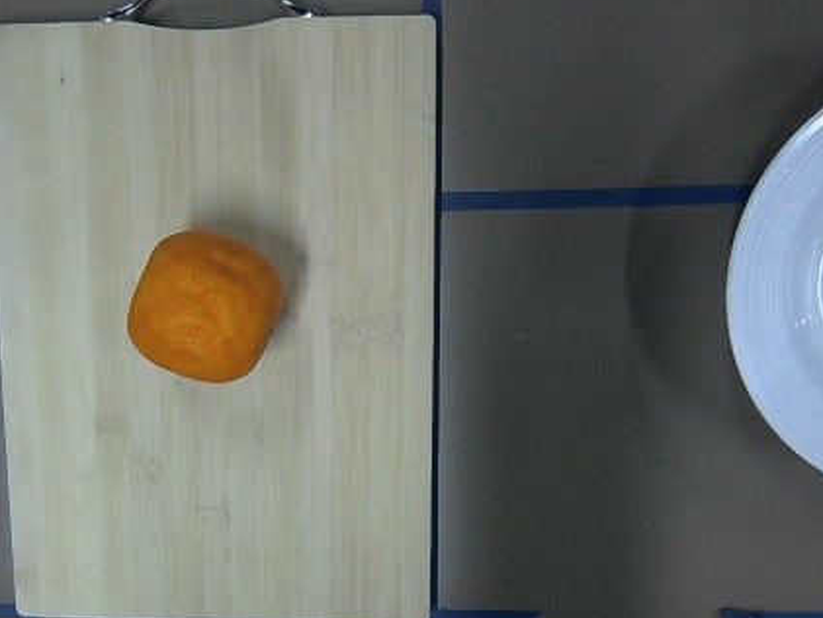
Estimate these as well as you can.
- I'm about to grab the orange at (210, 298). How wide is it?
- 6.4 cm or so.
